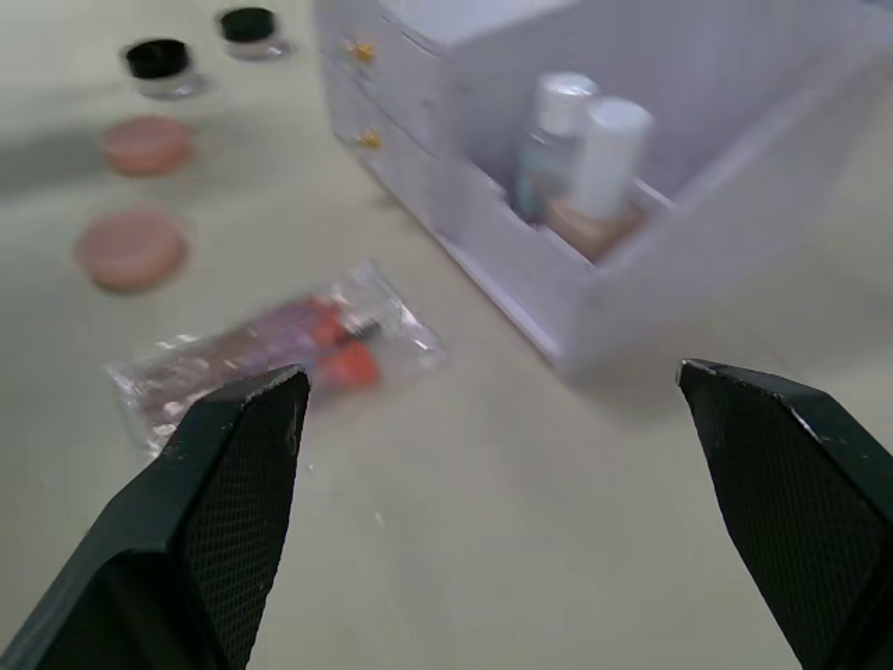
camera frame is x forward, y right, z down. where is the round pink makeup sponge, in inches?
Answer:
12.1, -7.0, -1.9
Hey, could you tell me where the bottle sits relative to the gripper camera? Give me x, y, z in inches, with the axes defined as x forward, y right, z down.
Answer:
9.2, 2.5, -2.0
